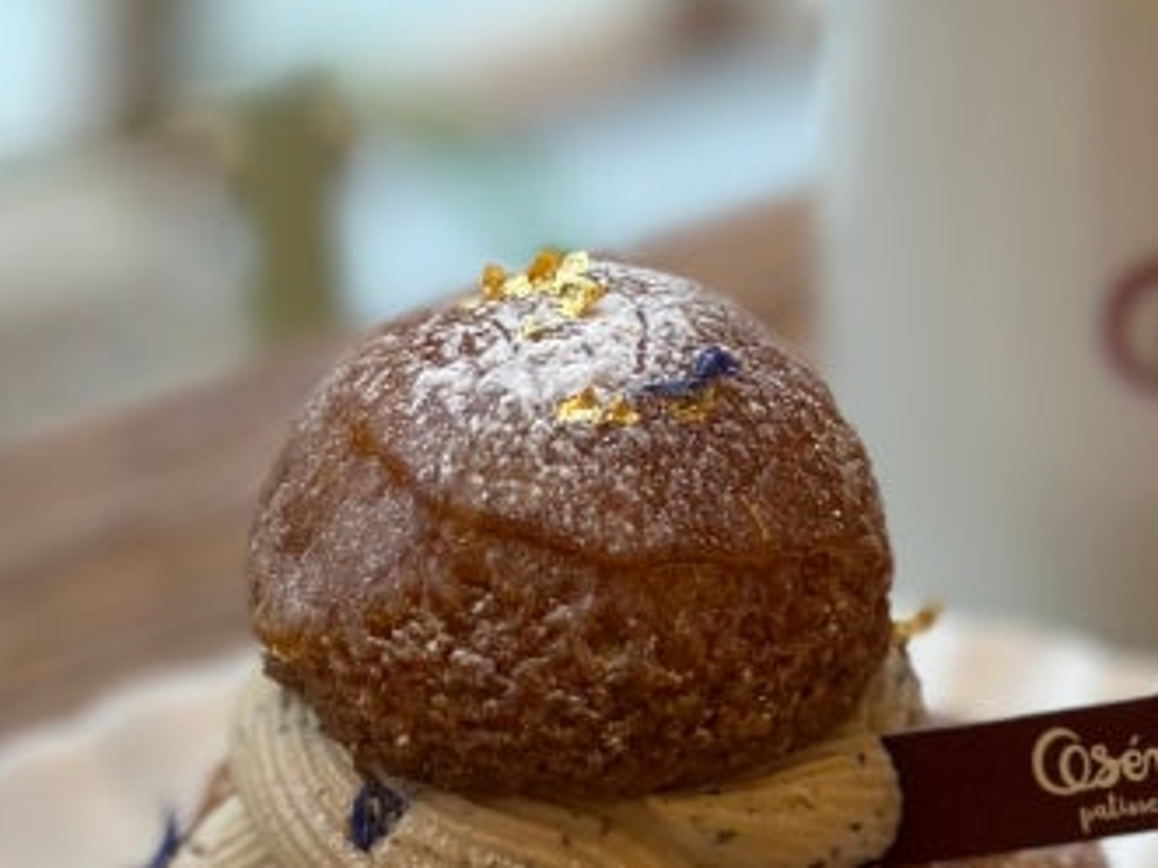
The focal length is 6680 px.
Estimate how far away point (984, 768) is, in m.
0.443
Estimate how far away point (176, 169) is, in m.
0.638
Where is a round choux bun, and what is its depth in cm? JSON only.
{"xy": [572, 540], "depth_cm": 42.8}
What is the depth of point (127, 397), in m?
0.617
